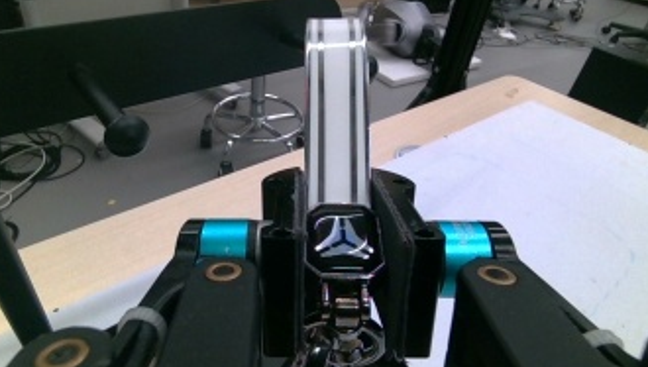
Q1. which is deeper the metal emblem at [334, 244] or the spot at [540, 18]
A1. spot at [540, 18]

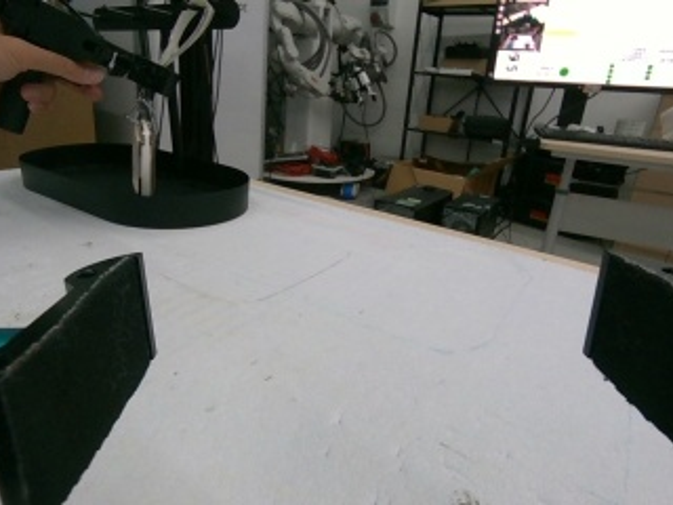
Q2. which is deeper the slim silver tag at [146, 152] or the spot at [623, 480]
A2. slim silver tag at [146, 152]

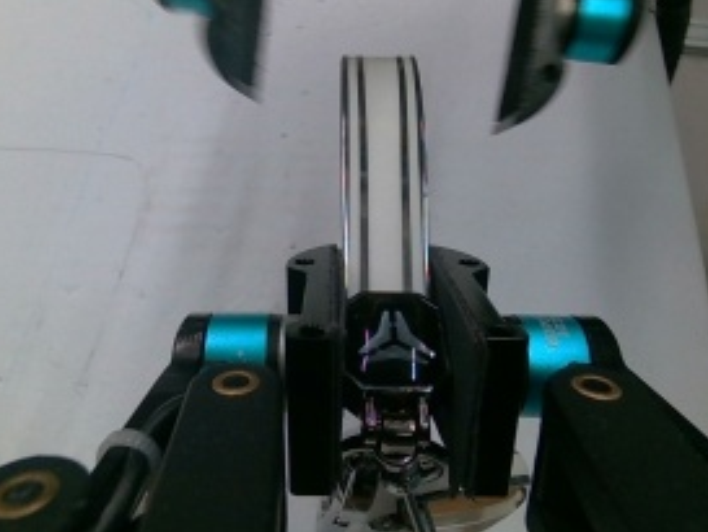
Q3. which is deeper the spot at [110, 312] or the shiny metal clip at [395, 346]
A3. spot at [110, 312]

